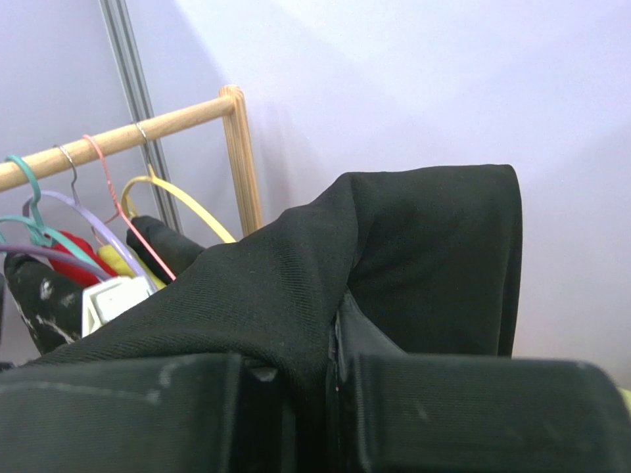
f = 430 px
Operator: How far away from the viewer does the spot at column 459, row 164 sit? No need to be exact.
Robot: ~26 inches
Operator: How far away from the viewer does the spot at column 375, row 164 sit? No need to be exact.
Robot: ~29 inches
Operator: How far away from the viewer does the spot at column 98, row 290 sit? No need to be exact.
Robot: ~13 inches
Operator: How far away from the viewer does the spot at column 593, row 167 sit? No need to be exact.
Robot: ~23 inches
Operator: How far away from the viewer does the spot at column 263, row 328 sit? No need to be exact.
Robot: ~3 inches
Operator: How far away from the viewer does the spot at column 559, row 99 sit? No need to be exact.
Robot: ~22 inches
